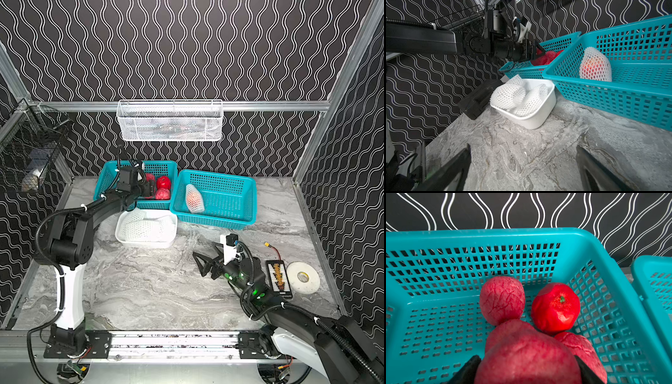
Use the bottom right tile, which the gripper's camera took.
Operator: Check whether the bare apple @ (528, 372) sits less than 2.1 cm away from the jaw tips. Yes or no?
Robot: No
